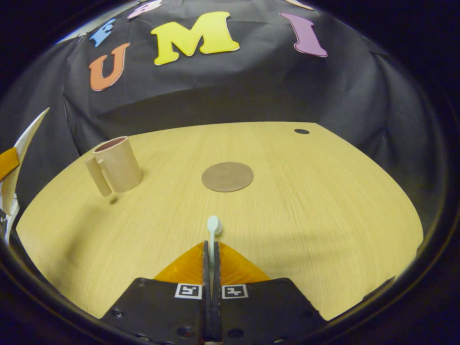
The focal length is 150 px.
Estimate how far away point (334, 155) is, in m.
0.279
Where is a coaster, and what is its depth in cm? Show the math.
Position in the image: (227, 176)
Edges: (201, 176), (253, 176)
Span in pixels = 253 - 201 = 52 px
Real span: about 8.7 cm
Depth = focal length * real span / span in pixels = 150 * 8.7 / 52 = 25.1 cm
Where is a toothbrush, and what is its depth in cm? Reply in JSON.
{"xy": [212, 227], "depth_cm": 15.1}
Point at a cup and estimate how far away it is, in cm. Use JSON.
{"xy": [115, 164], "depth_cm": 21.5}
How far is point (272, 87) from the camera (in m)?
0.430
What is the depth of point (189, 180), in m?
0.256
